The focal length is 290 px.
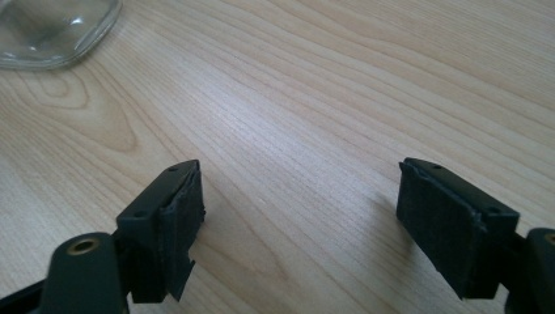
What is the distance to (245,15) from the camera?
0.165m

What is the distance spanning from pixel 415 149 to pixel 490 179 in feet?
0.100

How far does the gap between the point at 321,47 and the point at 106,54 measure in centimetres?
11.3

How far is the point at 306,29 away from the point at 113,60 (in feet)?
0.343

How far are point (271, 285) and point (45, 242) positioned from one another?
0.082 metres

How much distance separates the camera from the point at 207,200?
11.0 centimetres

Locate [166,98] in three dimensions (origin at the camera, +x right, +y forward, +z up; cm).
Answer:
(-5.2, 13.4, 2.7)

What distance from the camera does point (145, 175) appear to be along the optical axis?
114 millimetres

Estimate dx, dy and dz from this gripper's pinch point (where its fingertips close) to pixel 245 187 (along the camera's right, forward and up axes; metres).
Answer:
(-0.021, 0.000, -0.006)

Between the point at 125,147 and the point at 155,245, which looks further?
the point at 125,147

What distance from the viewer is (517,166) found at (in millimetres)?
117

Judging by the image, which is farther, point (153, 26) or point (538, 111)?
point (153, 26)

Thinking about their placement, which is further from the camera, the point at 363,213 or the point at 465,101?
the point at 465,101

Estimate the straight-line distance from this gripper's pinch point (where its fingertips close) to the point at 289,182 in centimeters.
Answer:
0.5

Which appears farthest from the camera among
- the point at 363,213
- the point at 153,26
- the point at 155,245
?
the point at 153,26

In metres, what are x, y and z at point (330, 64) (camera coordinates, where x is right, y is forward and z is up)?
(0.027, 0.145, 0.047)

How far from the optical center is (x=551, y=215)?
107 mm

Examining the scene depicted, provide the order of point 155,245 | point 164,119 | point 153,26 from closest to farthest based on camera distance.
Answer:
point 155,245, point 164,119, point 153,26

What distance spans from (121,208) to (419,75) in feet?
0.486

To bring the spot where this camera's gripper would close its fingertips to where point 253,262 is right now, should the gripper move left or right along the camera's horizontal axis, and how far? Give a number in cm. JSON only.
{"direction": "left", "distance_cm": 1.7}

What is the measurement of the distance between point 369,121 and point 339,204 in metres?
0.043

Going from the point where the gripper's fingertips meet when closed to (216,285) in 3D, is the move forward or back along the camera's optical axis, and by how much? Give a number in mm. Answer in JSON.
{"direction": "back", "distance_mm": 17}

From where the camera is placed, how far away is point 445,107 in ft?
0.432

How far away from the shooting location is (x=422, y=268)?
9.9 centimetres

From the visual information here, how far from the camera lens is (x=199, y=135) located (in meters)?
0.124

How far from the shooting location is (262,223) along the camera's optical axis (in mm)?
106

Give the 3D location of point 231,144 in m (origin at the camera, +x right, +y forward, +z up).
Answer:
(-0.020, 0.122, 0.005)
